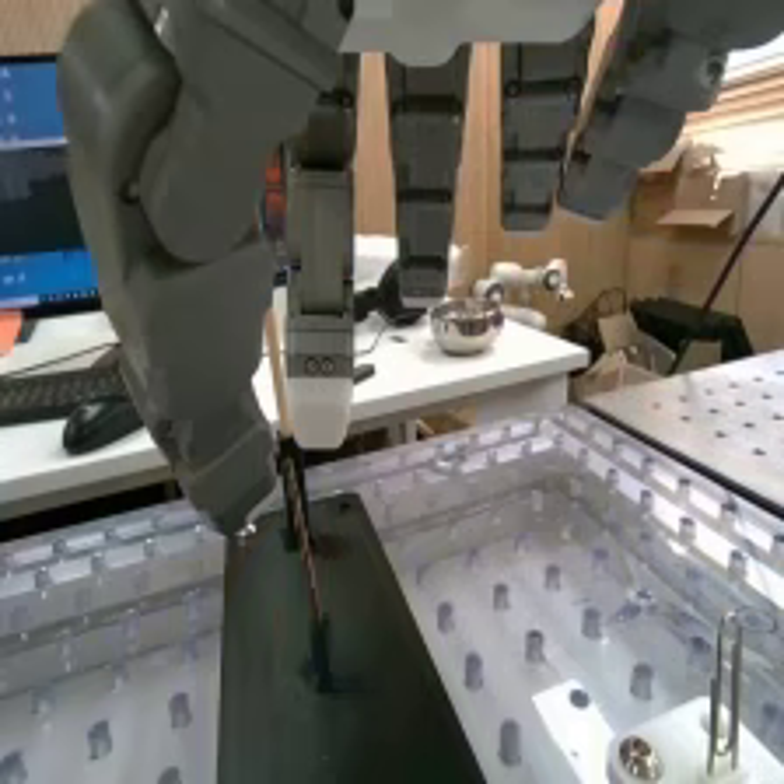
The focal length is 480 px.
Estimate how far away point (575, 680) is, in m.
0.161
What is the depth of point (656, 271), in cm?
280.9
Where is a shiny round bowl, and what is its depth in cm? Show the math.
Position in the image: (460, 327)
Edges: (432, 327), (502, 327)
Apparent size = 502 - 432 = 70 px
Actual size ≈ 10.8 cm
Depth = focal length · actual size / apparent size = 480 · 10.8 / 70 = 74.1 cm
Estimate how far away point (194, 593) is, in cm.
21.7
